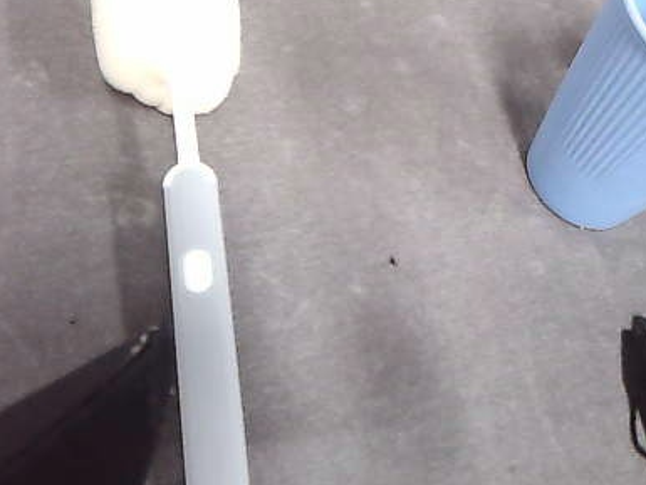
Give the depth of the spot at [168, 291] relative to the camera. Use a full sentence.
The distance from the camera to the spot at [168, 291] comes out to 10.3 inches.
Checking: how far is the spot at [27, 130] from my camera right now? Tell me briefly.
The spot at [27, 130] sits 11.1 inches from the camera.
Which is the far one, the spot at [353, 37] or the spot at [158, 386]? Answer in a sentence.
Of the spot at [353, 37] and the spot at [158, 386], the one with the larger depth is the spot at [353, 37].
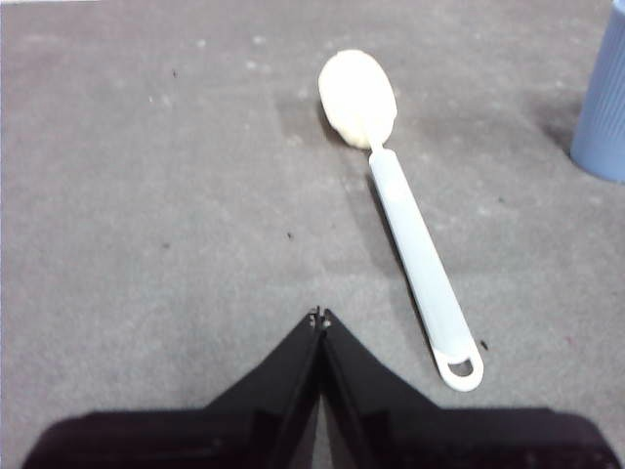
Give the depth of the spot at [285, 227] relative to the camera. Use a full sentence.
The distance from the camera to the spot at [285, 227] comes out to 10.8 inches.
Checking: how far is the spot at [466, 194] from my camera right now? Tell me briefly.
The spot at [466, 194] sits 11.9 inches from the camera.
Which is the far one, the spot at [475, 222] or the spot at [250, 346]? Answer in a sentence.
Of the spot at [475, 222] and the spot at [250, 346], the one with the larger depth is the spot at [475, 222].
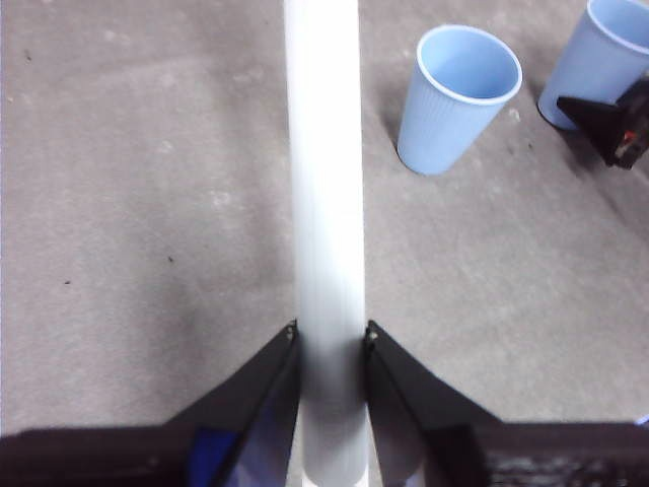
Give the depth of the spot at [529, 283] relative to the camera. Use a full sentence.
The distance from the camera to the spot at [529, 283] comes out to 15.3 inches.
Checking: how far is the spot at [619, 232] from my camera right now? Tell me briefly.
The spot at [619, 232] sits 16.8 inches from the camera.
Which is the far one, the spot at [365, 440] or the spot at [162, 161]? Answer in a sentence.
Of the spot at [365, 440] and the spot at [162, 161], the one with the larger depth is the spot at [162, 161].
